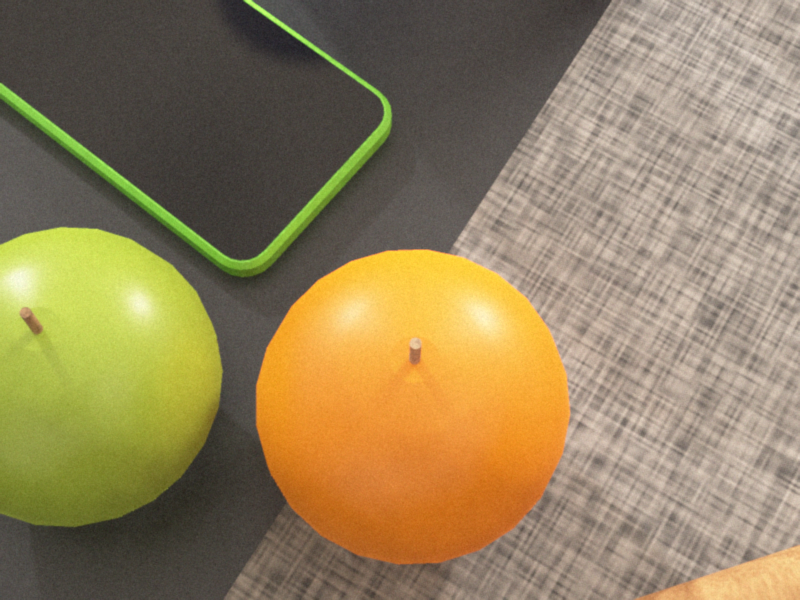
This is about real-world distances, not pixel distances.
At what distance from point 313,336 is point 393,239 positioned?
0.273 feet

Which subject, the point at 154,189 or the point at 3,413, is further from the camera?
the point at 154,189

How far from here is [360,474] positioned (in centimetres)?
28.0

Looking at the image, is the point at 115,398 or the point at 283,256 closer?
the point at 115,398

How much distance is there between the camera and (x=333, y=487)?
28.4 centimetres

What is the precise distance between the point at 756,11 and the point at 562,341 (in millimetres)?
124

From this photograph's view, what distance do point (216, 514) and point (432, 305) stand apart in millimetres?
92

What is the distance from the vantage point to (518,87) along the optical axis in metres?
0.385

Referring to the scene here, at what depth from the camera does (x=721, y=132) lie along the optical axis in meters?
0.380

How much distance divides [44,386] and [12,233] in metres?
0.097

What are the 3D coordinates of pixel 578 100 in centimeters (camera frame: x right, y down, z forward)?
(5.2, -5.9, 38.3)

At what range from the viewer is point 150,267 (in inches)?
12.00

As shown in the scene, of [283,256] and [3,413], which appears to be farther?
[283,256]

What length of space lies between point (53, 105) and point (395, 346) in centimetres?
14.9

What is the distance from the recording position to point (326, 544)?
33.5 cm

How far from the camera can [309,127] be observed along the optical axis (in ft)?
1.216

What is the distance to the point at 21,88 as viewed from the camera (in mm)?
375

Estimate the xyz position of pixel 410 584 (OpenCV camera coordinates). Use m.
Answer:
(0.003, 0.072, 0.331)

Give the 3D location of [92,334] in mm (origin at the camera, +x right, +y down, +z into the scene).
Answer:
(-68, 8, 287)

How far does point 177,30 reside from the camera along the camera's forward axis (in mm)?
382

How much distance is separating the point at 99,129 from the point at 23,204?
3.0cm
